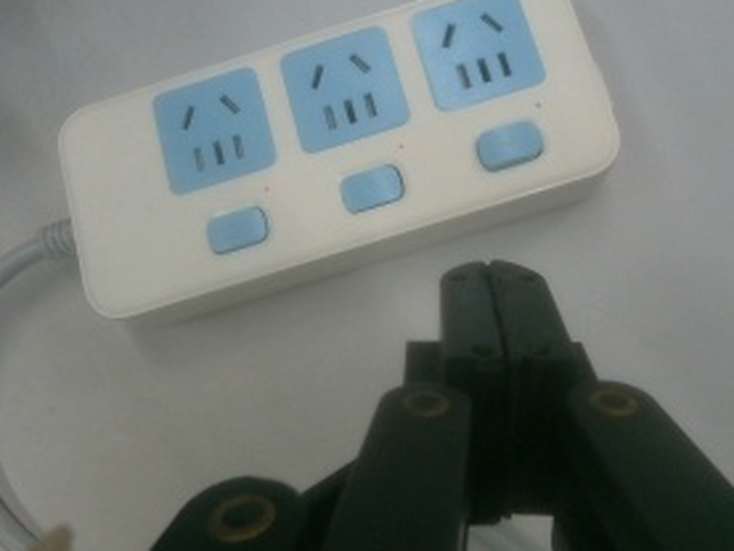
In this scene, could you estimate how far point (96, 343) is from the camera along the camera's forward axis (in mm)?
212

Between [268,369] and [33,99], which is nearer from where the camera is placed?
[268,369]

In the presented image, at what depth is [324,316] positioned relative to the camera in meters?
0.198

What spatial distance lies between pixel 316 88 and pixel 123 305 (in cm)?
8.7

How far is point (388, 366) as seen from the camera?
192 millimetres

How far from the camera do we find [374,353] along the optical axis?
193mm

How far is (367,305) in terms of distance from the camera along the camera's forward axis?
0.643ft

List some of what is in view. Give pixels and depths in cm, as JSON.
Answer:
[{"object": "power strip", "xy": [340, 152], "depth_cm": 17.3}]

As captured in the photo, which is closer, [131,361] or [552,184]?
[552,184]

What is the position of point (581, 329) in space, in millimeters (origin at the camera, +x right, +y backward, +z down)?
(70, -181, 18)

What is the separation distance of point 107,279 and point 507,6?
146 millimetres

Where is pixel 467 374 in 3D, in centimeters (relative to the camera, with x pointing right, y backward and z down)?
(1.5, -8.2, 1.4)

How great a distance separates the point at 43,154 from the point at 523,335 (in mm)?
208

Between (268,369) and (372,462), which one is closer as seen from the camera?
(372,462)

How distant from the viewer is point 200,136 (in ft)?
0.598

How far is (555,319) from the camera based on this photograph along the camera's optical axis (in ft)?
0.294

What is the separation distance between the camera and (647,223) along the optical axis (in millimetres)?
182

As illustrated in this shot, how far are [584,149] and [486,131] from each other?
0.095 feet
